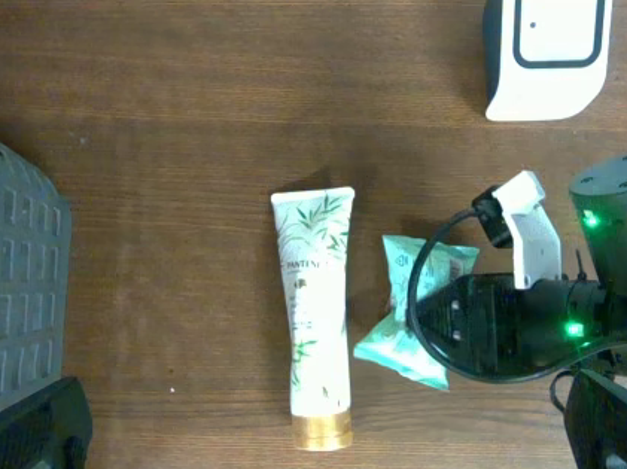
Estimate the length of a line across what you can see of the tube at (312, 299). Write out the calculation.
Physical size ≈ 21.0 cm
Edge pixels: (312, 191), (312, 450)
Apparent size = 450 - 191 = 259 px
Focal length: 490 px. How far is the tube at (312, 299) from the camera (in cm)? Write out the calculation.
Depth = focal length · physical size / apparent size = 490 · 21.0 / 259 = 39.7 cm
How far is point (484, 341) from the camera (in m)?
0.313
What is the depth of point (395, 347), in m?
0.383
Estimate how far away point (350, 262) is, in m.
0.437
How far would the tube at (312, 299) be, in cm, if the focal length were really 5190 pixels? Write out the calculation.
Depth = focal length · physical size / apparent size = 5190 · 21.0 / 259 = 420.8 cm
